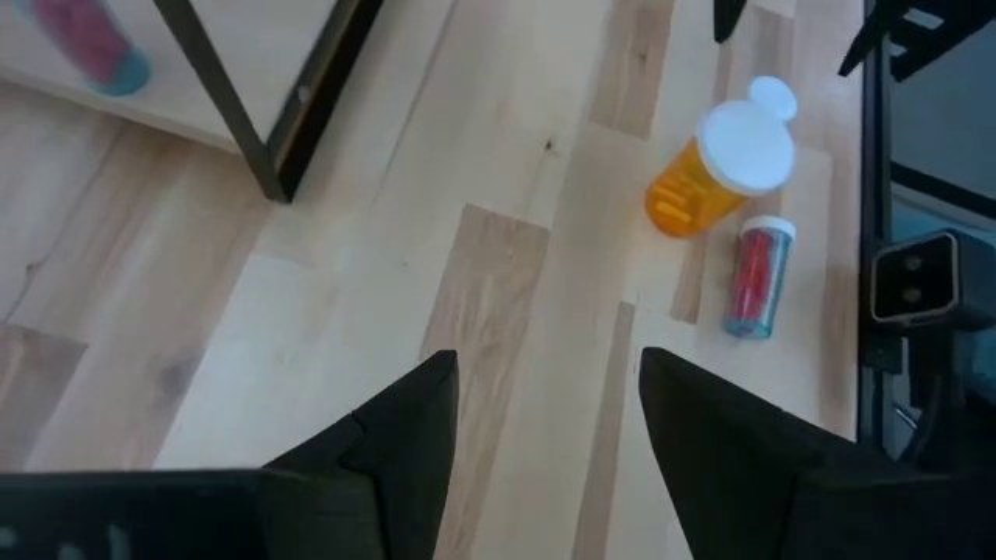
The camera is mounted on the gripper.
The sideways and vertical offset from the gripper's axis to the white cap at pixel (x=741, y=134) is 3.8 inches right and 1.7 inches up.
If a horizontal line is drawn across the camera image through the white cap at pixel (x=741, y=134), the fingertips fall below it.
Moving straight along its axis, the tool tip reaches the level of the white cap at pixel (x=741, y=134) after 5.4 inches.
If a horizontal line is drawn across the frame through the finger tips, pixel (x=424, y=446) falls below it.
